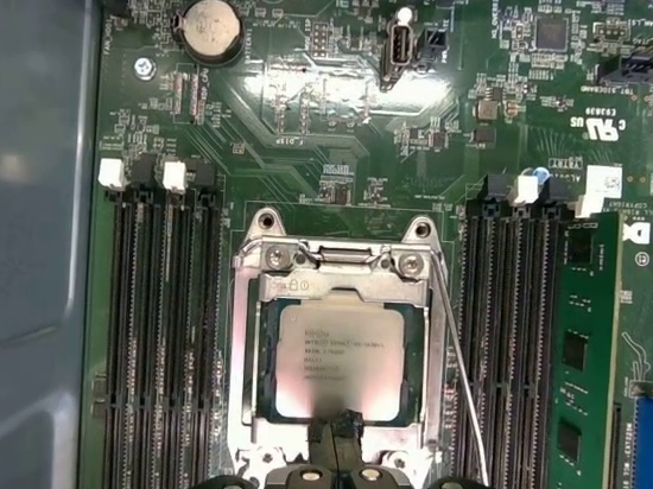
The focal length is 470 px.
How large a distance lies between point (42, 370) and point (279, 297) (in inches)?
3.09

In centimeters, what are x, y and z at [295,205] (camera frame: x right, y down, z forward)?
(-1.1, -1.4, 17.0)

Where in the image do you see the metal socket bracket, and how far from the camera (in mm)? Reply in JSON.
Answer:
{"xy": [252, 361], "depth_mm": 166}

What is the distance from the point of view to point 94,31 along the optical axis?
0.532 ft

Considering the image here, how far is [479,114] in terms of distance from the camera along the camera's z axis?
17.3cm

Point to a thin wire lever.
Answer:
(460, 361)

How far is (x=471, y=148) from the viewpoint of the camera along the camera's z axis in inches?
6.87

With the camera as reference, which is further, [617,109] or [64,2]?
[617,109]

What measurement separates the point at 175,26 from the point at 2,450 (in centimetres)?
14.4

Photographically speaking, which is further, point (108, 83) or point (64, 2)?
point (108, 83)

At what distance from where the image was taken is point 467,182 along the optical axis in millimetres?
174

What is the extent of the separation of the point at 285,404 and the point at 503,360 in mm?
80

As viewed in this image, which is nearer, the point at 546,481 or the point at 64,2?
the point at 64,2

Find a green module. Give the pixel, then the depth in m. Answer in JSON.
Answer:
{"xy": [581, 361], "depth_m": 0.155}

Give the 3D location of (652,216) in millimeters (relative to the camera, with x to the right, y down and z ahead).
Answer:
(121, -10, 179)

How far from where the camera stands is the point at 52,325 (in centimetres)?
14.6

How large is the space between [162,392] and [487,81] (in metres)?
0.163

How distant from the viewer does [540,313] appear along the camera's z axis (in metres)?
0.171

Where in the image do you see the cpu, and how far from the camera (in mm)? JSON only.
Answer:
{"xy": [335, 361], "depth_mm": 162}

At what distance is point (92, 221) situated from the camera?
16.3cm

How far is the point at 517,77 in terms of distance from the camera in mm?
176
